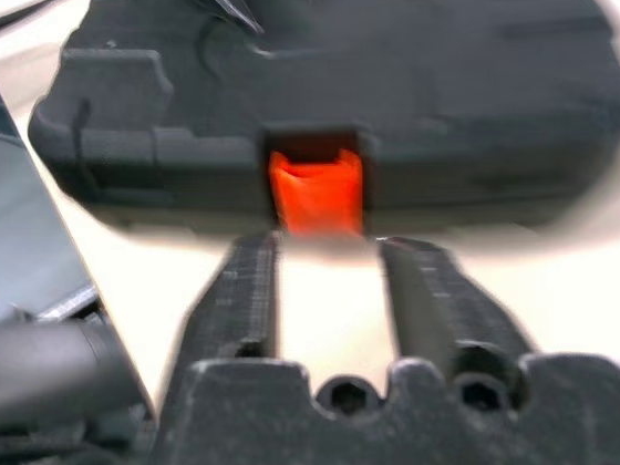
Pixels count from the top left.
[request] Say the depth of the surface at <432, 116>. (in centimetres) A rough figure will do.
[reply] 14 centimetres.
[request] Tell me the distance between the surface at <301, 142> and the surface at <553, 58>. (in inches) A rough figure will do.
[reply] 4 inches.
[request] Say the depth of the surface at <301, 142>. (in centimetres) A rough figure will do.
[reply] 14 centimetres.
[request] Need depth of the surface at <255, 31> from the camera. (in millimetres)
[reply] 169 millimetres.
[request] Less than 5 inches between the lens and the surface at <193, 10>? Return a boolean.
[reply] False
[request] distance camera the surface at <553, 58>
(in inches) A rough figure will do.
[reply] 6 inches.
